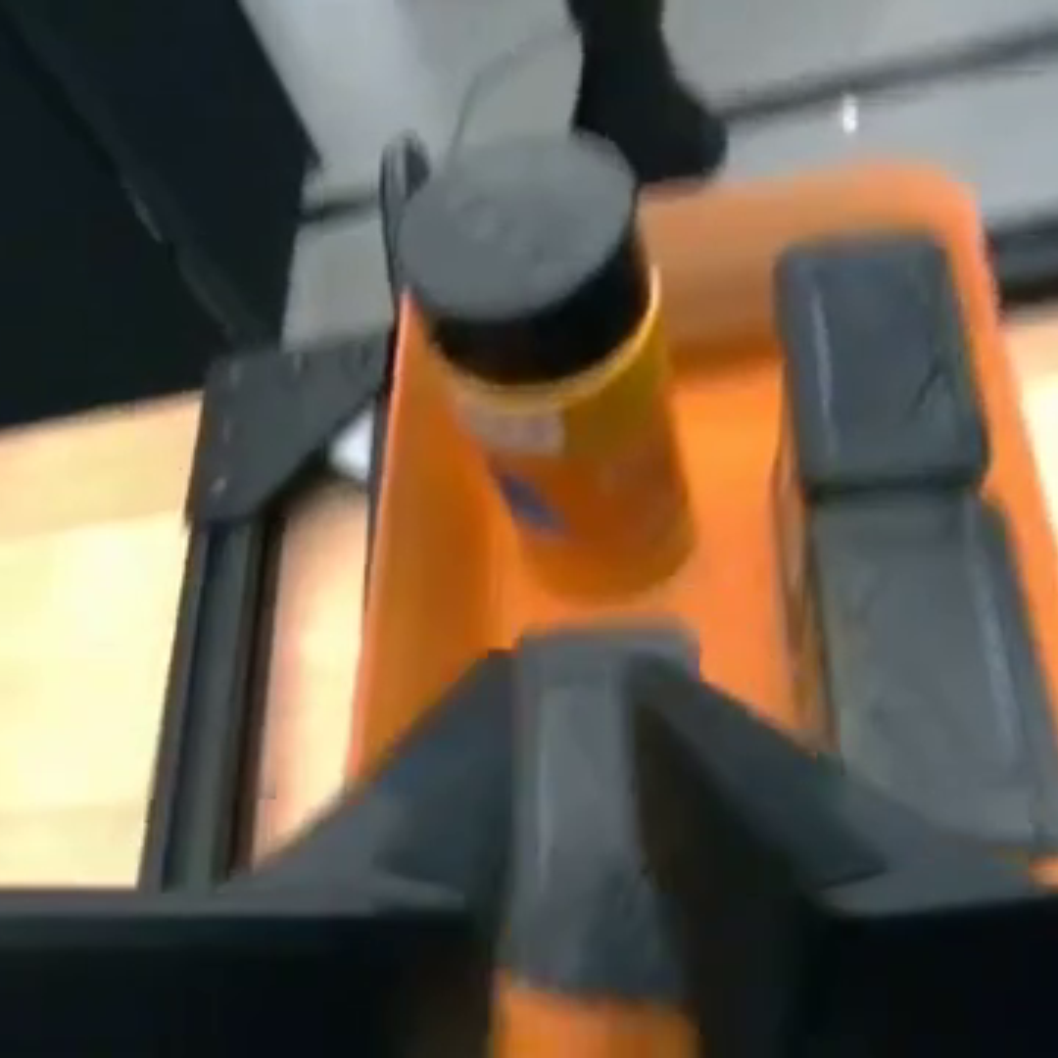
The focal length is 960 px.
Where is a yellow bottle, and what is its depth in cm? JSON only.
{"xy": [533, 283], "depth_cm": 16.1}
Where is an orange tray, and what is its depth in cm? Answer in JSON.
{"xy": [454, 598], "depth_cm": 22.8}
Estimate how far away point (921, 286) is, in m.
0.17
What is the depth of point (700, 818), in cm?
8.1
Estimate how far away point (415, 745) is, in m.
0.08
